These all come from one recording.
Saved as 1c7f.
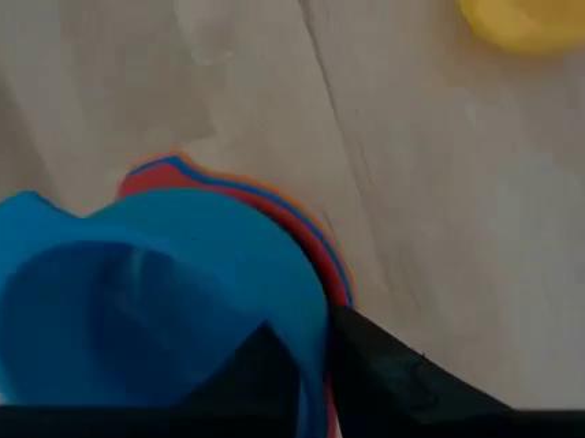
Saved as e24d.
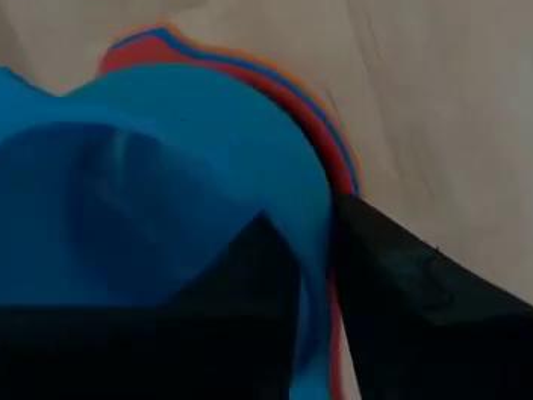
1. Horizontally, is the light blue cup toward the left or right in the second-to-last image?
Left
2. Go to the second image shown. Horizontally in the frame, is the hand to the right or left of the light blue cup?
Right
